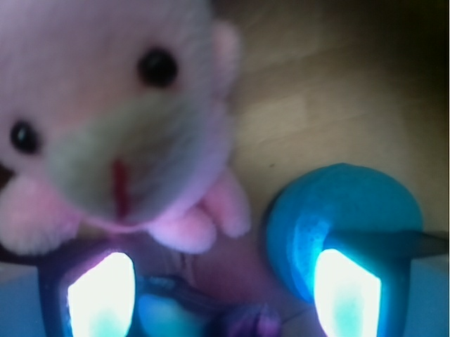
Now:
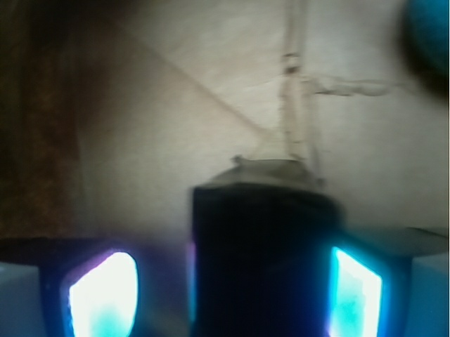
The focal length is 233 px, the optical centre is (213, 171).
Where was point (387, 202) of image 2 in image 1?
out of view
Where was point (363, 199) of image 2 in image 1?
out of view
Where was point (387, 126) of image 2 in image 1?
out of view
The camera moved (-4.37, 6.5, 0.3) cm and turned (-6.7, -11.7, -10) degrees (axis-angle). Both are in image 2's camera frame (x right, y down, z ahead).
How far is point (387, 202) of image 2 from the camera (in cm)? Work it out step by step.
Match in image 1: out of view, so can't triangulate
Depth ≈ 6.5 cm
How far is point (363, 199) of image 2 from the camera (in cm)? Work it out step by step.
Match in image 1: out of view, so can't triangulate
Depth ≈ 6.6 cm
